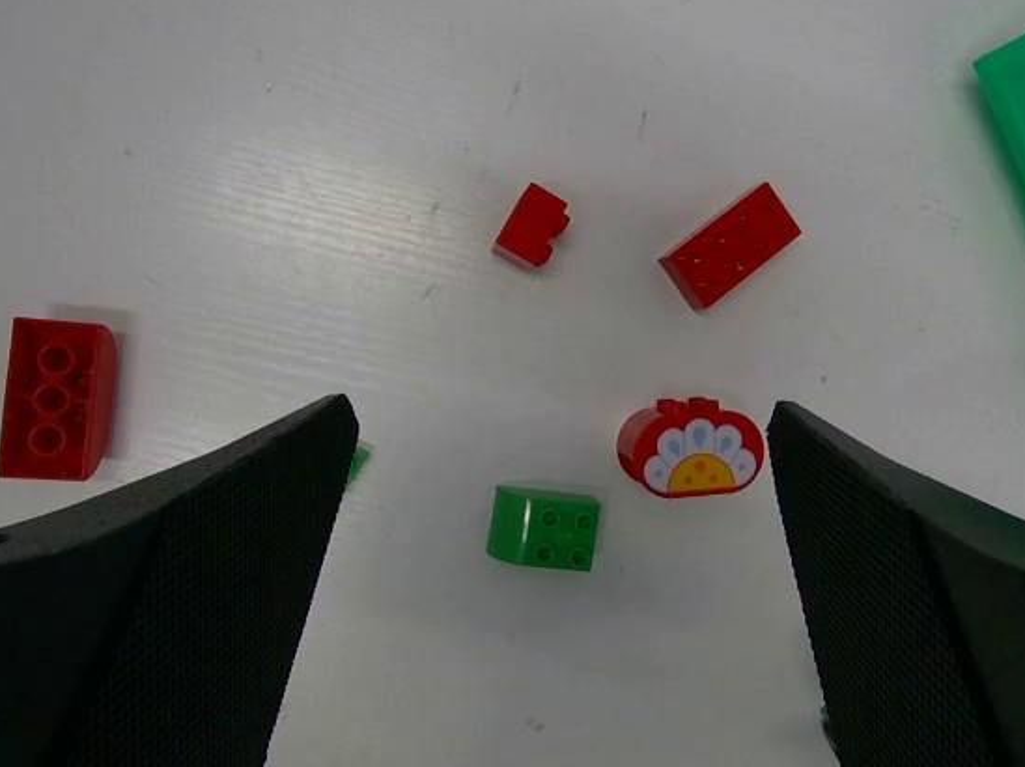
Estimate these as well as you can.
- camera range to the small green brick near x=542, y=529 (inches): 13.0
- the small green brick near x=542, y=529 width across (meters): 0.034
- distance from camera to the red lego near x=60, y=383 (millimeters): 288
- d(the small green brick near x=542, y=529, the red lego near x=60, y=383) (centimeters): 20.6
